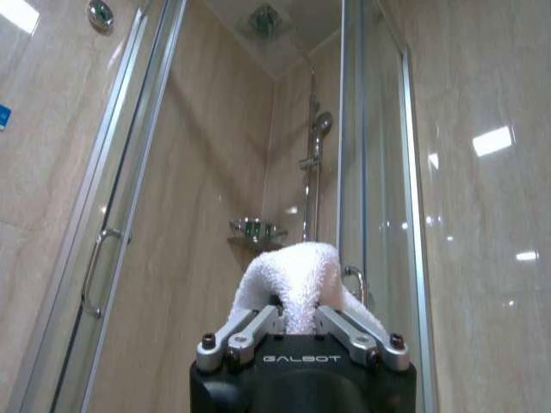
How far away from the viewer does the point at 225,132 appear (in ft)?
5.208

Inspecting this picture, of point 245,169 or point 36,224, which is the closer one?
point 36,224

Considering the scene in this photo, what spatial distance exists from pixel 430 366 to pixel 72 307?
45.01 inches

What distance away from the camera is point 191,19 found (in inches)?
59.86

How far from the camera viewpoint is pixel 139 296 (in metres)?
1.123

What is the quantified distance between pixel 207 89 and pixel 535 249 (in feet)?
4.822

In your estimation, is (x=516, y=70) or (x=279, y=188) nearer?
(x=516, y=70)

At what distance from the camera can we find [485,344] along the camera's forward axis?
31.74 inches

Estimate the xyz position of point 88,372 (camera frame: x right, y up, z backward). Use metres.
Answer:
(-0.404, -0.257, -0.592)

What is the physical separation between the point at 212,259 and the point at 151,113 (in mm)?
721

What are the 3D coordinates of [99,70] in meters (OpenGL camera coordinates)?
(-0.742, 0.433, -1.155)

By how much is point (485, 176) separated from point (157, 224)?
1.254 metres

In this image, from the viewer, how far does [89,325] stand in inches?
24.81

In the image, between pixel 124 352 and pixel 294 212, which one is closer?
pixel 124 352

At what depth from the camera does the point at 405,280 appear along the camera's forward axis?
0.968 m

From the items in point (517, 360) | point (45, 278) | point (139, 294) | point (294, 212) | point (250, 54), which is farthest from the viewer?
point (250, 54)

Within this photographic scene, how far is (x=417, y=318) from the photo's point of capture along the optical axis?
2.986 feet

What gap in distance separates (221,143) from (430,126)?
1.019 metres

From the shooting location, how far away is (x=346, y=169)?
0.760 m

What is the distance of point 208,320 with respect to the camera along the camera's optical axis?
1333mm

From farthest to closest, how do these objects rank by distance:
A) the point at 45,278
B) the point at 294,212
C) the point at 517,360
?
1. the point at 294,212
2. the point at 45,278
3. the point at 517,360

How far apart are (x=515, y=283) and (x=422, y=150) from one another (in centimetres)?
46.2

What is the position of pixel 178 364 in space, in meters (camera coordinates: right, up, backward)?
(-0.428, -0.494, -1.196)
